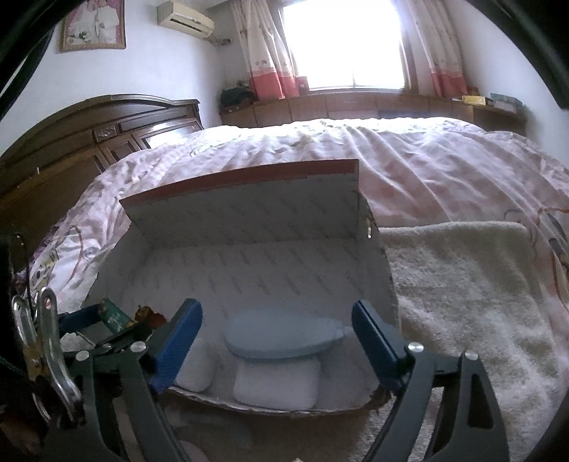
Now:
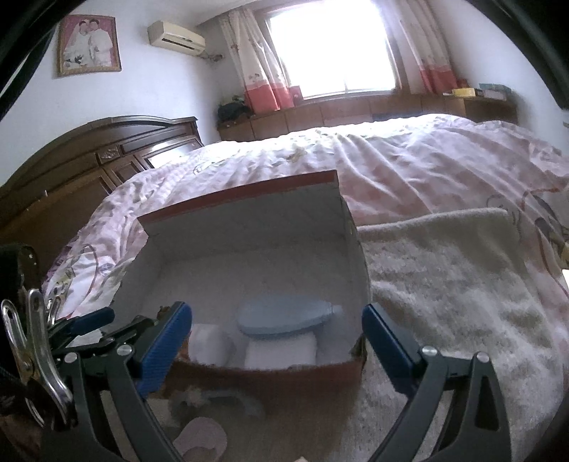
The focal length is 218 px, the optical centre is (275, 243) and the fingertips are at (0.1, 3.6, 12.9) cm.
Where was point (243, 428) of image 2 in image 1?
[228, 454]
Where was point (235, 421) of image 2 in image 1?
[220, 447]
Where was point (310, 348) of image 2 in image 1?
[313, 378]
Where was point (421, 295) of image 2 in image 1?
[439, 315]
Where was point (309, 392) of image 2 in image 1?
[308, 424]
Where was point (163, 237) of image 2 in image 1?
[149, 223]
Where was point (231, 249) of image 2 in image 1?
[224, 241]
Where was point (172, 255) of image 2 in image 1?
[158, 243]
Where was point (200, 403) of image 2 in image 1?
[179, 424]
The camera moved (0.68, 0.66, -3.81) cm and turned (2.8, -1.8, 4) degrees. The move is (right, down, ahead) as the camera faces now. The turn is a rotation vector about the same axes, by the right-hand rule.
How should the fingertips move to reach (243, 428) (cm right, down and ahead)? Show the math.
Same point in image 1: (228, 454)
Lens distortion: too large to triangulate
Estimated depth ≈ 12.4 cm
Right of the camera ≈ -2.5 cm
Down from the camera ≈ 14.6 cm
From the fingertips = (right, down, depth) − fingertips = (-2.5, 14.6, 12.4) − (0.1, 3.6, 12.9) = (-2.6, 11.0, -0.5) cm
Between the fingers? no
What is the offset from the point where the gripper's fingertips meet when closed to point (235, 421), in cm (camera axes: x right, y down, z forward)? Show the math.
Same point in image 1: (220, 447)
Lens distortion: too large to triangulate
Estimated depth ≈ 12.9 cm
Right of the camera ≈ -3.1 cm
Down from the camera ≈ 14.2 cm
From the fingertips = (right, down, depth) − fingertips = (-3.1, 14.2, 12.9) − (0.1, 3.6, 12.9) = (-3.2, 10.6, 0.0) cm
Between the fingers? no
